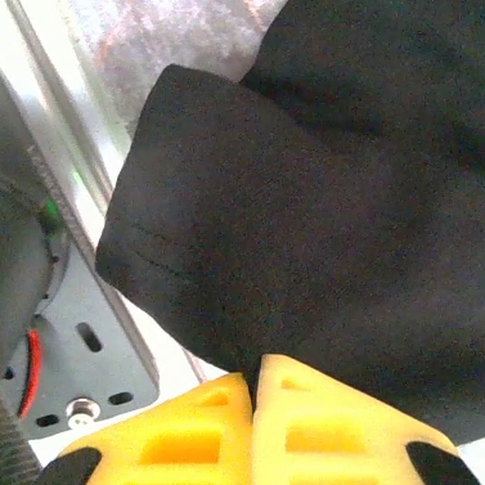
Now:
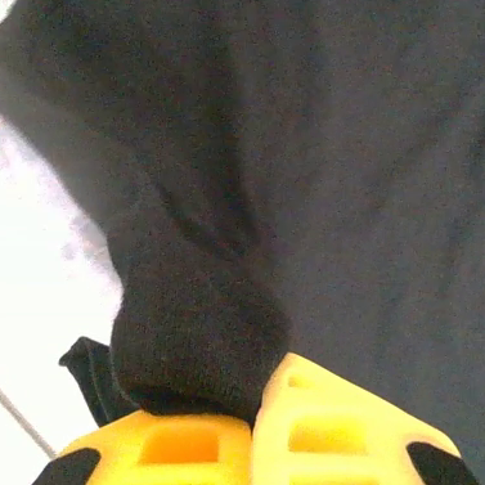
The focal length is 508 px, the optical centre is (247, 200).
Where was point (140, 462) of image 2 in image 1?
on the gripper
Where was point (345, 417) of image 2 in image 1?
on the gripper
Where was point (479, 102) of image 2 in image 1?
out of view
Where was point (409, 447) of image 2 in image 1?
on the gripper
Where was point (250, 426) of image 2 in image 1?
on the gripper
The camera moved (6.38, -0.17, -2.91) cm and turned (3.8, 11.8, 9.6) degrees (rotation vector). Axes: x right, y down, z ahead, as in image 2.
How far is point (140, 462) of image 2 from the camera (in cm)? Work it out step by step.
In image 1: it moves with the camera, so can't triangulate
Depth by eye ≈ 6.3 cm
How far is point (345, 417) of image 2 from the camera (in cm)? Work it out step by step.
In image 1: it moves with the camera, so can't triangulate
Depth by eye ≈ 7.1 cm
